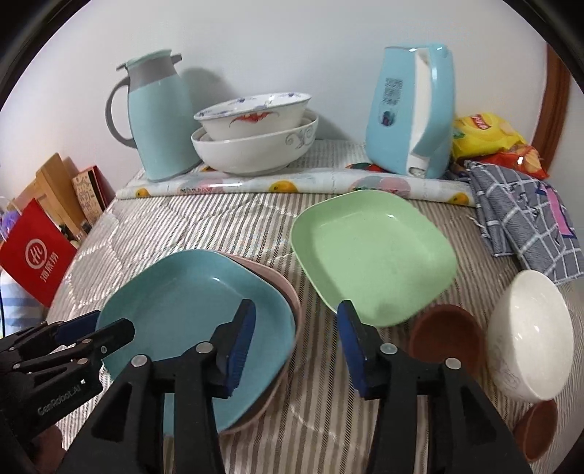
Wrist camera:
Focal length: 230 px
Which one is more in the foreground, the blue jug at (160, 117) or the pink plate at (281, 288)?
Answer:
Looks like the pink plate.
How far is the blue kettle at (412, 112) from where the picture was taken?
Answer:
The camera is 0.225 m from the blue kettle at (412, 112).
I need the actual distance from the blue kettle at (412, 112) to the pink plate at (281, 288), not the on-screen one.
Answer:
About 0.269 m apart.
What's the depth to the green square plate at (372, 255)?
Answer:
The depth is 0.221 m.
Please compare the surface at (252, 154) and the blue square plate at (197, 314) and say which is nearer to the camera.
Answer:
The blue square plate at (197, 314) is the nearer one.
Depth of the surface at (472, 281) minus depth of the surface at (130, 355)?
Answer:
Estimated 0.043 m.
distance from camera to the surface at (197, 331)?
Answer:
About 0.168 m.
